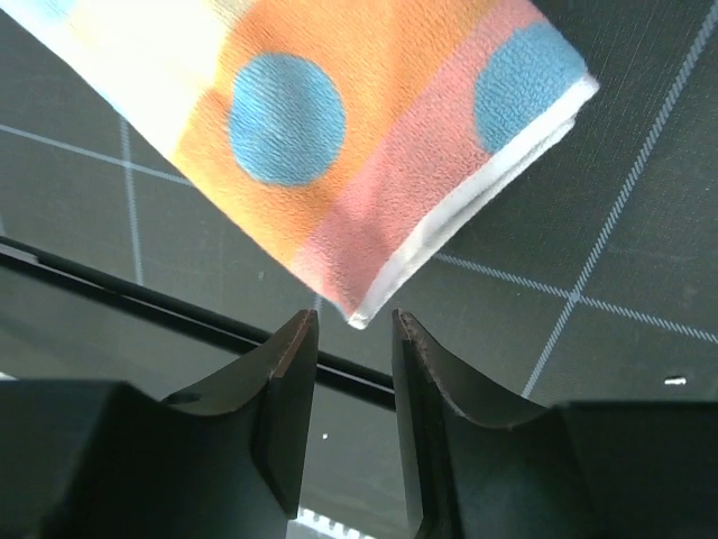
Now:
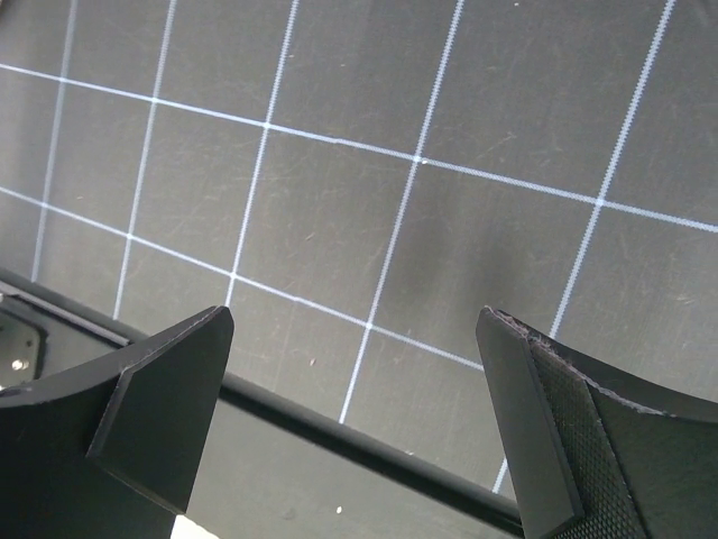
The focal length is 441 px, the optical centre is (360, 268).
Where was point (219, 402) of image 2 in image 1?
[159, 328]
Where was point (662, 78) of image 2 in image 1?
out of view
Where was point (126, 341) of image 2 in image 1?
[27, 262]
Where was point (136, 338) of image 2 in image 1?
[37, 257]
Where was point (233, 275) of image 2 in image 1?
[128, 164]
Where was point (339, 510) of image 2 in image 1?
[325, 436]
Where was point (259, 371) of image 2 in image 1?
[197, 289]
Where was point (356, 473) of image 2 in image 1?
[338, 400]
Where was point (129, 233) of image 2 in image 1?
out of view
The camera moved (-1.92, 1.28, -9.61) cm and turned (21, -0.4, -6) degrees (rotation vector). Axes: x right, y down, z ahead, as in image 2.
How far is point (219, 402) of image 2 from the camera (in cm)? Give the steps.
In image 1: (159, 328)
Lens distortion: small
Without the rotation = (159, 328) rotated by (-21, 0.4, 6) degrees = (124, 484)
Shift in x = 124 - 219 = -95 px
Pixels from centre = 124 - 360 = -236 px
Depth = (focal length * move right - pixels from centre * move ahead) / shift = (441 * (-1.92) - (-236) * (-9.61)) / (-95) = (-846.72 - 2267.96) / (-95) = -3114.68 / (-95) = 32.8 cm
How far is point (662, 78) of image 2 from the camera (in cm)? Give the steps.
In image 1: out of view, so can't triangulate
Estimated depth: about 21.8 cm
